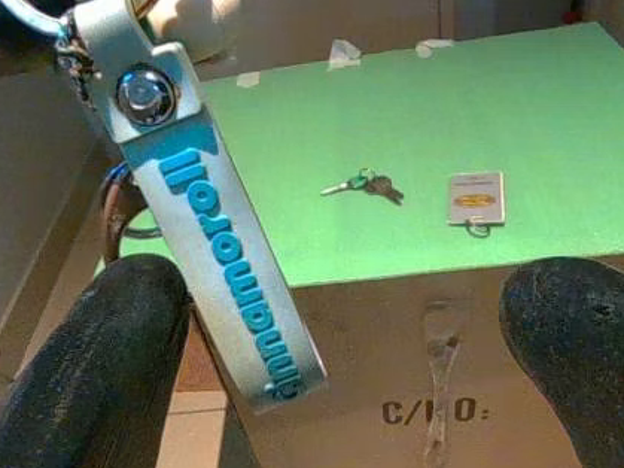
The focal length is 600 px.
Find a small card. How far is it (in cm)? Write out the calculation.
Location: (475, 194)
Edges: (449, 198), (504, 198)
Span in pixels = 504 - 449 = 55 px
Actual span ≈ 5.0 cm
Depth = focal length × actual span / span in pixels = 600 × 5.0 / 55 = 54.5 cm
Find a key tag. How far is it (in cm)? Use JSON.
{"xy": [137, 85], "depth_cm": 7.9}
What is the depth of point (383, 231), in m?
0.560
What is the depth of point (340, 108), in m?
0.742
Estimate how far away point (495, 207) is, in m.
0.550
